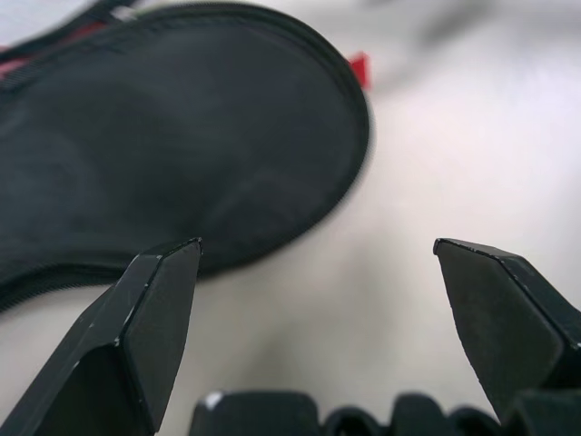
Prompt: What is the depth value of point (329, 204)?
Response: 16.1 cm

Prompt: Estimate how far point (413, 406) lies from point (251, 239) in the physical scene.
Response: 10.1 cm

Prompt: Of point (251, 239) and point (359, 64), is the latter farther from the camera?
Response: Yes

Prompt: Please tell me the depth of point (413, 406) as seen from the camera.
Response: 5.8 cm

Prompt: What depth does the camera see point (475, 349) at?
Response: 8.2 cm

